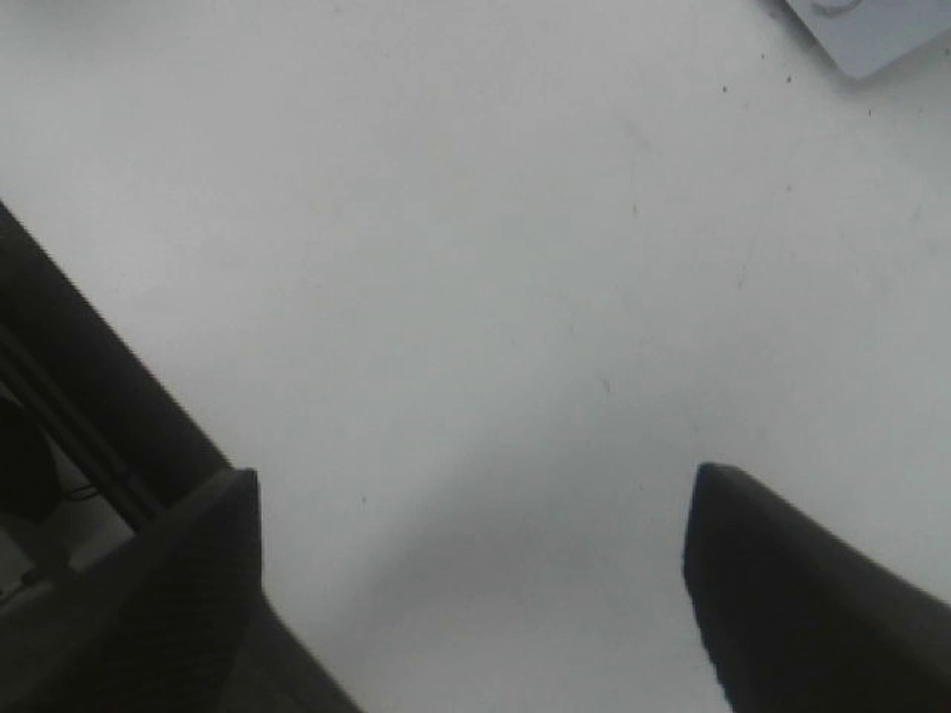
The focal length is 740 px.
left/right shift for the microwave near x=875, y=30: 17.1 centimetres right
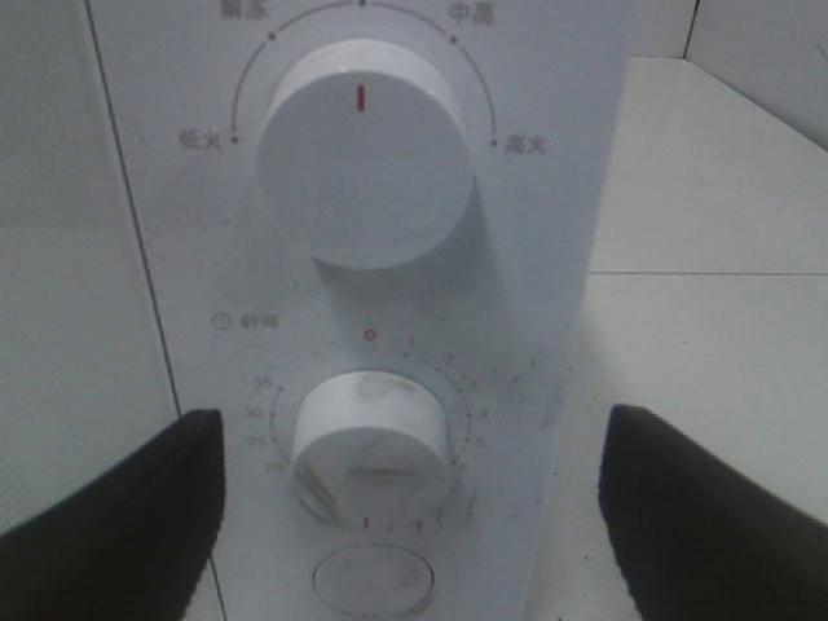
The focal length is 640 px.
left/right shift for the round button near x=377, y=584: 1.0 centimetres left
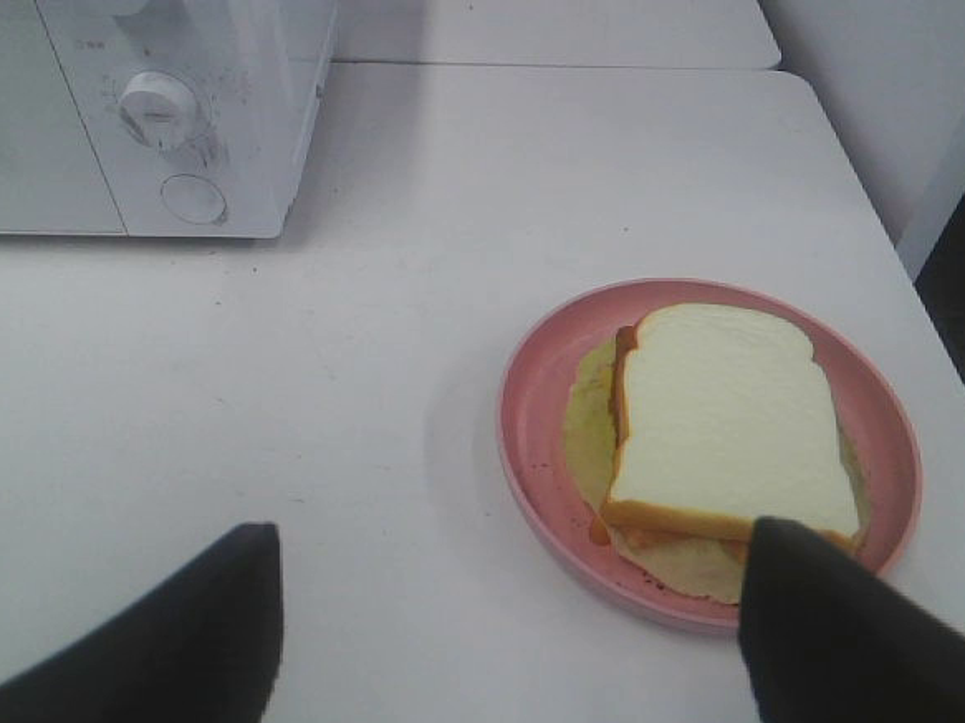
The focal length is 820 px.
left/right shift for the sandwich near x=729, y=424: 10.5 centimetres right
